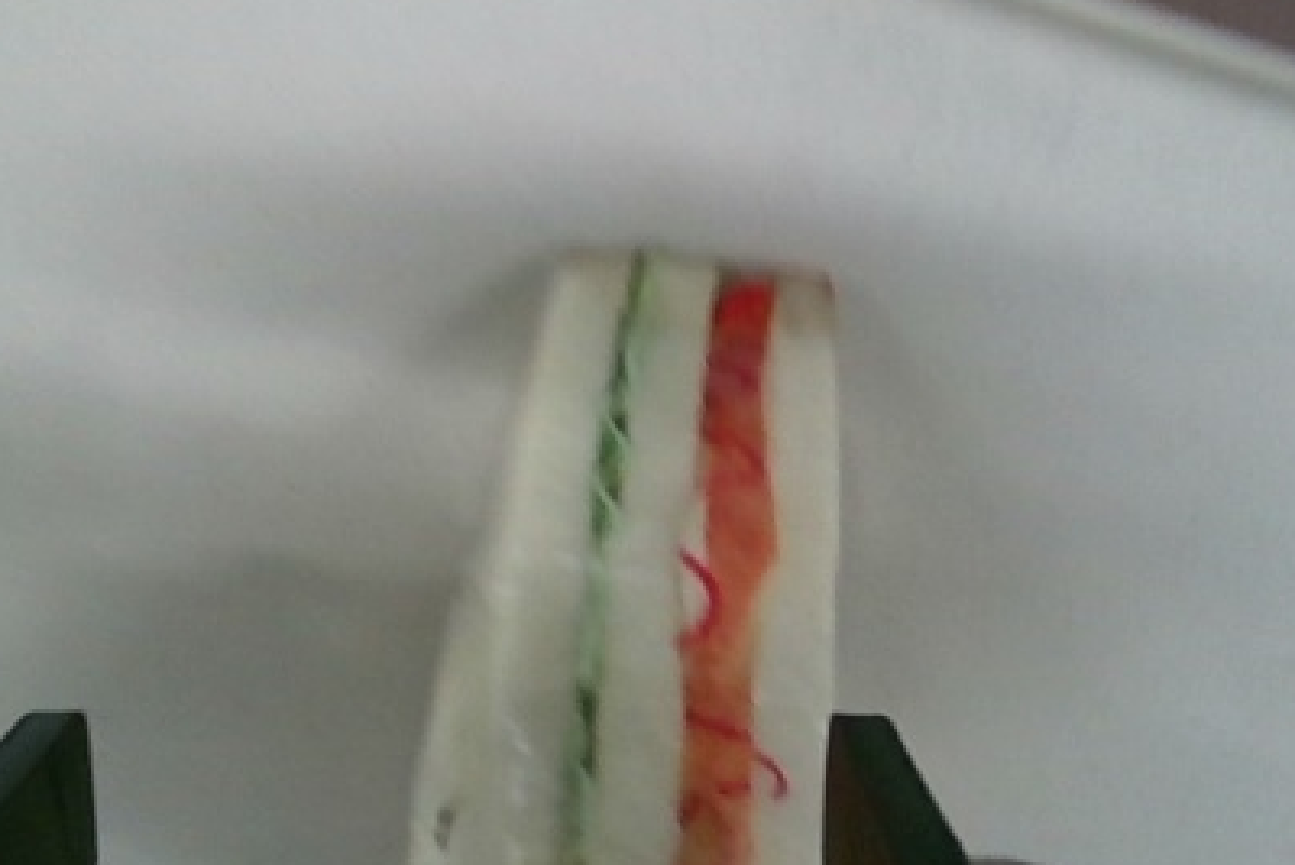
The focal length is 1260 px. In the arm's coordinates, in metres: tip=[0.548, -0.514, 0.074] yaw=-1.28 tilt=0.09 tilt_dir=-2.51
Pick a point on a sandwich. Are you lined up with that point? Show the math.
Sandwich: at (636, 672)
Where the gripper would land: (471, 697)
Gap right in the image: about 0.022 m
Gap up in the image: about 0.004 m
Image right, in the arm's axes = (cos(yaw), sin(yaw)) = (cos(-1.28), sin(-1.28)) = (0.287, -0.958)
Image up, in the arm's axes = (-sin(yaw), cos(yaw)) = (0.958, 0.287)
Move = gap right * image right + gap up * image up = 0.022 * (0.287, -0.958) + 0.004 * (0.958, 0.287) = (0.010, -0.020) m
New position = tip + move = (0.548, -0.514) + (0.010, -0.020) = (0.558, -0.534) m
Distance to move = sqrt(0.010^2 + (-0.020)^2) = 0.022 m
Lined up (within 0.02 m)? 0.022 >= 0.02, so no
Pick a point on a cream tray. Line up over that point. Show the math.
Cream tray: at (101, 121)
Where the gripper would land: (471, 697)
Gap right in the image: about -0.064 m
Gap up in the image: about 0.073 m
Image right, in the arm's axes = (cos(yaw), sin(yaw)) = (cos(-1.28), sin(-1.28)) = (0.287, -0.958)
Image up, in the arm's axes = (-sin(yaw), cos(yaw)) = (0.958, 0.287)
Move = gap right * image right + gap up * image up = -0.064 * (0.287, -0.958) + 0.073 * (0.958, 0.287) = (0.052, 0.082) m
New position = tip + move = (0.548, -0.514) + (0.052, 0.082) = (0.600, -0.432) m
Distance to move = sqrt(0.052^2 + 0.082^2) = 0.097 m
Already lined up (within 0.02 m)? 0.097 >= 0.02, so no
